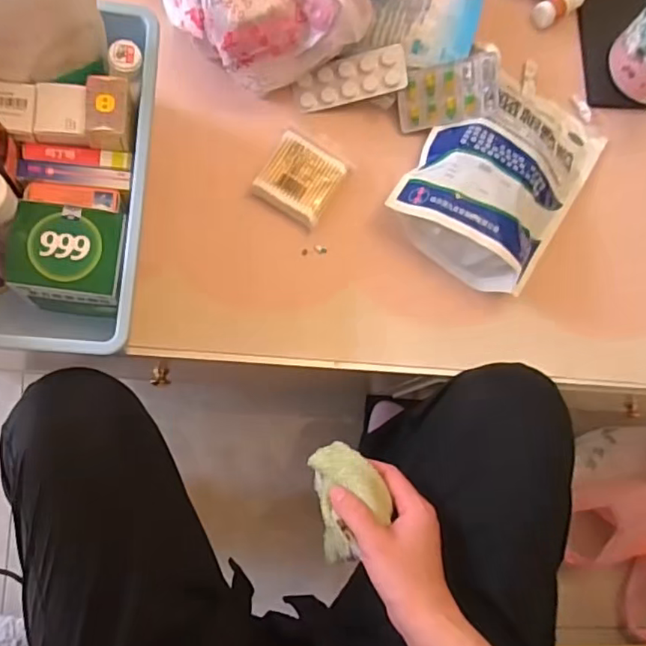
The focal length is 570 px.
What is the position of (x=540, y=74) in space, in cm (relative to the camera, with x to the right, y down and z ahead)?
(25.1, -28.7, 73.9)

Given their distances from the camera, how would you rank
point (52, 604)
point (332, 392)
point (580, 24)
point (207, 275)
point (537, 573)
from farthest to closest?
point (332, 392) → point (580, 24) → point (207, 275) → point (537, 573) → point (52, 604)

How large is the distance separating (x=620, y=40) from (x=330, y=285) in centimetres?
43.4

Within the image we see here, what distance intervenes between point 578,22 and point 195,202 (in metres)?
0.509

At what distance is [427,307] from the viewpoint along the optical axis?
0.631 meters

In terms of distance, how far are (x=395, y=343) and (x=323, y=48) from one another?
302mm

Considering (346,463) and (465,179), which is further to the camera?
(465,179)

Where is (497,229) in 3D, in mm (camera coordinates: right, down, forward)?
(165, -86, 586)

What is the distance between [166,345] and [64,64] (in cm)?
26.7

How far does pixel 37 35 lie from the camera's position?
1.549 feet

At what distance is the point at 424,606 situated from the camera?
0.389 m

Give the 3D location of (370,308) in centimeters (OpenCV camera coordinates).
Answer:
(4.7, -1.1, 62.3)

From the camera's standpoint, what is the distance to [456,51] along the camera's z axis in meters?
0.633

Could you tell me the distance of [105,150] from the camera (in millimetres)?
508

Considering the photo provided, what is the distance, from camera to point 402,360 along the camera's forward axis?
63.5 centimetres

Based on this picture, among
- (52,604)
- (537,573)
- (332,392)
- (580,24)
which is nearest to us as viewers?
(52,604)

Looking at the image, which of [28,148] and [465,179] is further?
[465,179]

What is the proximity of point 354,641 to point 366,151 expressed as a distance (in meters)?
0.502

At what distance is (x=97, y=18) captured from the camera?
479mm

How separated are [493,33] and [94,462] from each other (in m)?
0.671

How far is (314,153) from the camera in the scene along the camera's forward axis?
615mm

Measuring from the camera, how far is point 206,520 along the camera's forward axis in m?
0.893

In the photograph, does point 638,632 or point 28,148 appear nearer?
point 28,148
